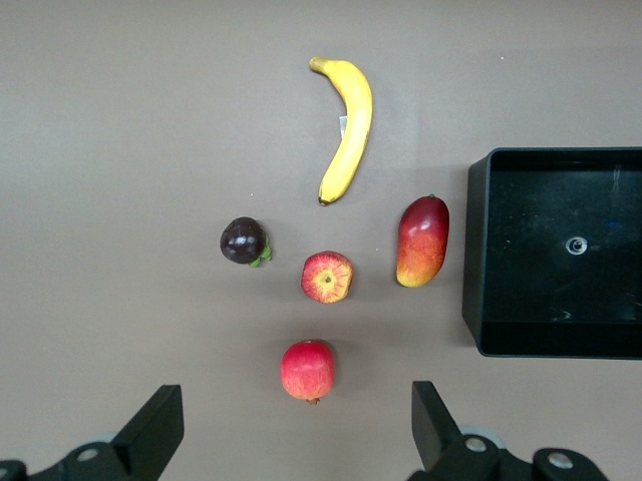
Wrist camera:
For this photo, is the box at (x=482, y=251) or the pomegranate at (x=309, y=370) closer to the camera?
It's the box.
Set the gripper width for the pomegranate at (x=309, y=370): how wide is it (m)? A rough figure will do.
Somewhere near 0.07 m.
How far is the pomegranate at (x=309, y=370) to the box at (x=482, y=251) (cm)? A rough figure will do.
Close to 26 cm.
